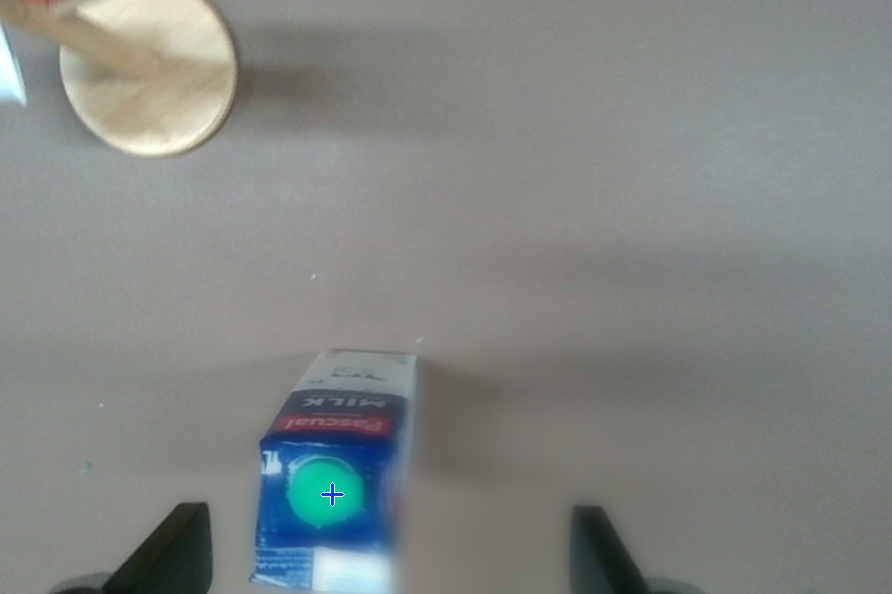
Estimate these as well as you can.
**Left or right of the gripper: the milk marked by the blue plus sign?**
left

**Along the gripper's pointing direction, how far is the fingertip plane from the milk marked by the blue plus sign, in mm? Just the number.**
128

